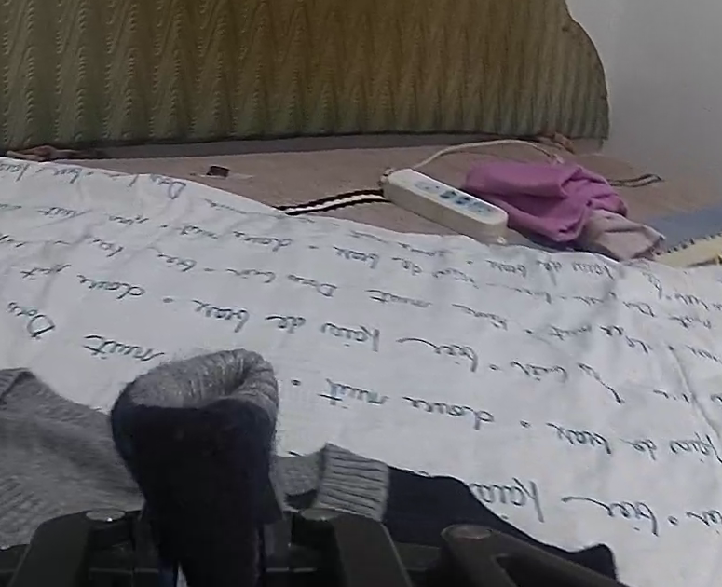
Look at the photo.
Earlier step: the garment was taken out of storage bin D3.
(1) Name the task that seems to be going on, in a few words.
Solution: Handling or folding a garment
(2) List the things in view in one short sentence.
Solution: There is a grey and navy knitted garment, a white sheet with handwriting-style print, a white power strip, a purple cloth, a striped cord and a padded headboard.
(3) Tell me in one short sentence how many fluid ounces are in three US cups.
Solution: Three US cups hold 24 US fluid ounces.
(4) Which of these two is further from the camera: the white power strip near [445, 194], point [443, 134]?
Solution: Point [443, 134].
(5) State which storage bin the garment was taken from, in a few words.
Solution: Storage bin D3
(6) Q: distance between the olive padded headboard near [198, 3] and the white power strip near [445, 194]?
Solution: Roughly 48.3cm.
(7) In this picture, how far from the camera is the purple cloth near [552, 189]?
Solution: Roughly 92.8cm.
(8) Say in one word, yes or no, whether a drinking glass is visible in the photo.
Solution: No
